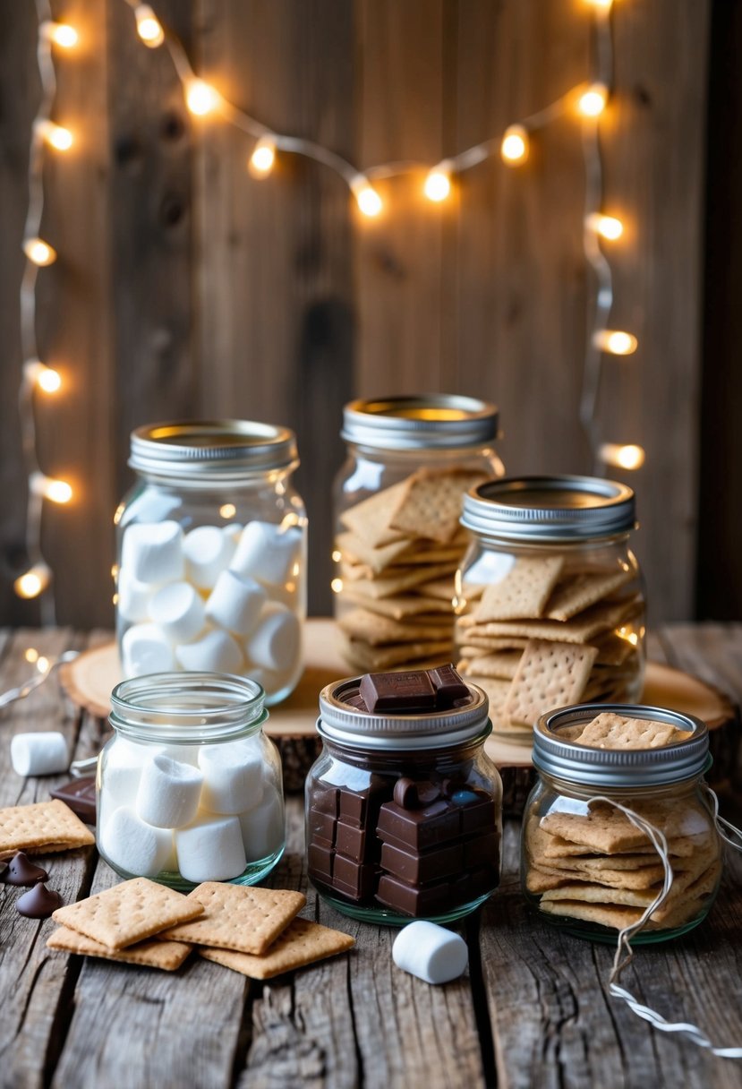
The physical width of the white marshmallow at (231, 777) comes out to 29 millimeters.
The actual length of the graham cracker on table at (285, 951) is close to 58 millimeters.
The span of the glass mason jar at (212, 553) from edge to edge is 88 millimeters.
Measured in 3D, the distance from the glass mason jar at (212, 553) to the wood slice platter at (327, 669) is 126 millimeters.
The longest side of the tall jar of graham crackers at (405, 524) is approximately 133 millimeters.
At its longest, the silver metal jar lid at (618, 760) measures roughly 68 millimeters.
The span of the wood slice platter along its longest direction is 330 millimeters.
